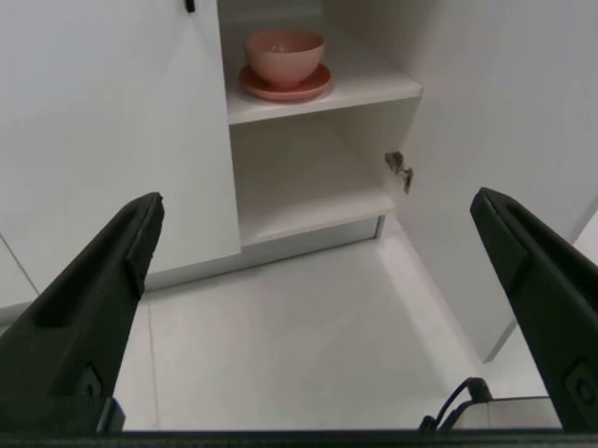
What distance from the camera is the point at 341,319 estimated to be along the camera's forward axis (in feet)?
2.688

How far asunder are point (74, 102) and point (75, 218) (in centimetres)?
19.2

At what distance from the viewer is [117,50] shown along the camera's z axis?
1.683 feet

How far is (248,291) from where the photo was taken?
85.0 cm

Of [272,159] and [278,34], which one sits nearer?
[278,34]

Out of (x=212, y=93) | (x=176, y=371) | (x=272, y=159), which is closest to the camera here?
(x=212, y=93)

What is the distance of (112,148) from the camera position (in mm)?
587

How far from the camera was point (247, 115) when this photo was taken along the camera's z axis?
25.88 inches

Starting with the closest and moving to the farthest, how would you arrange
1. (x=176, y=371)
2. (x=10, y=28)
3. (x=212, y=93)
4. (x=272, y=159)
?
(x=10, y=28)
(x=212, y=93)
(x=176, y=371)
(x=272, y=159)

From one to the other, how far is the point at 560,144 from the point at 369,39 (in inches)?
18.70

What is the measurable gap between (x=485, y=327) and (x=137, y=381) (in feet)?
2.055

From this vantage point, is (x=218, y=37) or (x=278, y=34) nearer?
(x=218, y=37)

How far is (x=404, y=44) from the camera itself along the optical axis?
0.764m

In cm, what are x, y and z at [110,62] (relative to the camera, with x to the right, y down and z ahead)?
(-24.0, -20.5, 51.9)

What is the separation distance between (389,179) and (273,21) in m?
0.481

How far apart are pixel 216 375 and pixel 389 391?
309mm

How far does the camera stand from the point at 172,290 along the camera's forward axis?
2.767 feet

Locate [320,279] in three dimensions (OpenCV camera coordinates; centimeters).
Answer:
(4.6, 12.0, 88.1)

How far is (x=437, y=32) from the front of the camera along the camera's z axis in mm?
679

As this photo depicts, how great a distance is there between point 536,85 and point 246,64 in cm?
50.3

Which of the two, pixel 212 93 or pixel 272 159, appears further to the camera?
pixel 272 159

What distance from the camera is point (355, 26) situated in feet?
2.957

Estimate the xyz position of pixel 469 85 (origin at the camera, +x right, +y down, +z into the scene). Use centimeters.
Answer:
(26.3, -21.5, 64.4)
